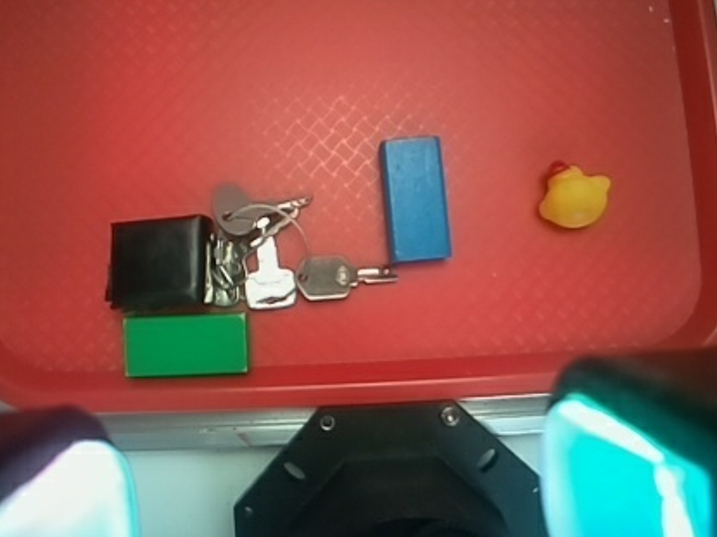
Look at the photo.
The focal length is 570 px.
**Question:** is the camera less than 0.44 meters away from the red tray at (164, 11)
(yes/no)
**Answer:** Yes.

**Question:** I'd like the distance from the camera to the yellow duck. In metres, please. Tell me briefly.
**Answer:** Approximately 0.280 meters.

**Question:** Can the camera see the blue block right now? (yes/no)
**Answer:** Yes.

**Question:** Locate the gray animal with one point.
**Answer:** I can't spot any gray animal.

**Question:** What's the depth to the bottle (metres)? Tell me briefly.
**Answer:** I don't see the bottle anywhere in the frame.

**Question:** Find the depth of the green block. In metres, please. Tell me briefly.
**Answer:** I'd estimate 0.278 meters.

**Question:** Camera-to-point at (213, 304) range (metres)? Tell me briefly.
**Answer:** The camera is 0.286 meters from the point at (213, 304).

